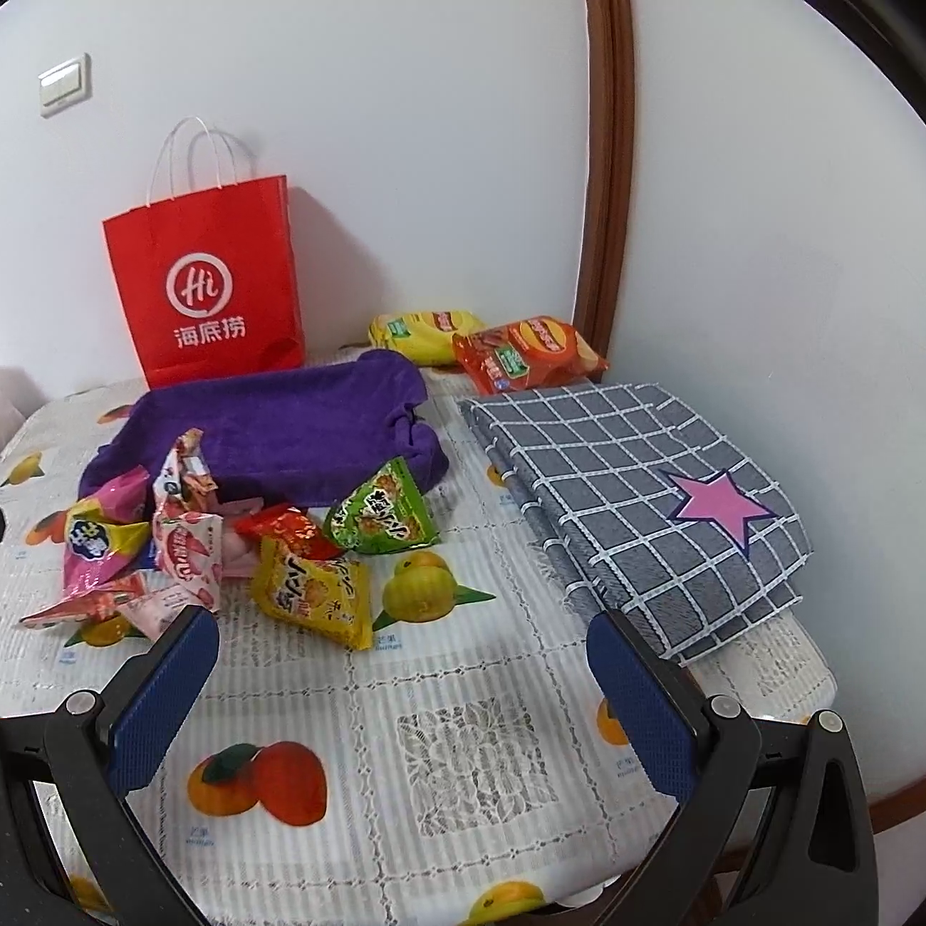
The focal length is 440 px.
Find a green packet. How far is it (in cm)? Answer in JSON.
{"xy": [385, 517], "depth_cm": 31.0}
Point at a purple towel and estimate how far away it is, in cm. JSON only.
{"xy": [288, 428], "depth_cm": 46.3}
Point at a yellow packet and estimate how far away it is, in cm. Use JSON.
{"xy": [317, 592], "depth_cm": 25.7}
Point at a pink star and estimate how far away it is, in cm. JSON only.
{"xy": [722, 508], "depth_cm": 30.8}
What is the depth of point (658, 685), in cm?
7.1
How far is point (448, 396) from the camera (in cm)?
51.7
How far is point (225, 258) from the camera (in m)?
0.436
